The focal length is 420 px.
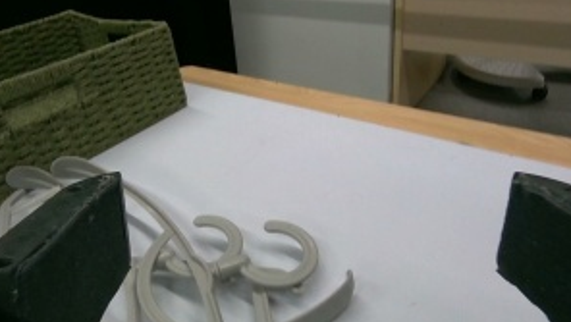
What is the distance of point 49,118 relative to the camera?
45.7cm

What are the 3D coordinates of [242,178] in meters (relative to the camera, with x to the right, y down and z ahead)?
(-0.046, 0.018, 0.439)

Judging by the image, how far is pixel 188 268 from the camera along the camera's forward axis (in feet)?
1.03

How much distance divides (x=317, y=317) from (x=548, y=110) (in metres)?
1.76

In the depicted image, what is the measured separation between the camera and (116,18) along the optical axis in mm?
1271

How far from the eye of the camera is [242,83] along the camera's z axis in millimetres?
684

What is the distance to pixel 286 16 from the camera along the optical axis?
1.71 meters

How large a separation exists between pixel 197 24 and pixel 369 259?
141.9cm

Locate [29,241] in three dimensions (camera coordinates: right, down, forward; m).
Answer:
(-0.041, 0.013, 0.066)

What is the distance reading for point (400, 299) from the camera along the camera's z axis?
11.57 inches

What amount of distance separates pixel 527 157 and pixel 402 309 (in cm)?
24.8

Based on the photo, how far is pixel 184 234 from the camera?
14.75 inches

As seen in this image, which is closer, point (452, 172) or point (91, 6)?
point (452, 172)

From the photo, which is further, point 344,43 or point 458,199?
point 344,43

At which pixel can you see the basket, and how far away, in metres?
[12, 116], 0.439 metres

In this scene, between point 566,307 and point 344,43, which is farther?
point 344,43

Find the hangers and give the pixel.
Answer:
(236, 261)

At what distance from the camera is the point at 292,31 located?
173.0cm

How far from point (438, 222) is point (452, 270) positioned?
5.3 centimetres
